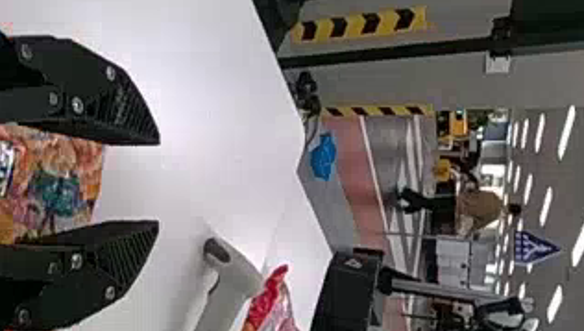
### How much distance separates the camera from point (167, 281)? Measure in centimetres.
Approximately 46.2 cm.

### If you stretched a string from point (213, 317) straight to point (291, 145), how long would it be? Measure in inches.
They're about 14.9 in apart.

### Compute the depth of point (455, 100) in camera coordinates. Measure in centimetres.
Around 253.1 cm.

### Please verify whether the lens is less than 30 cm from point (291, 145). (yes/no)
No.

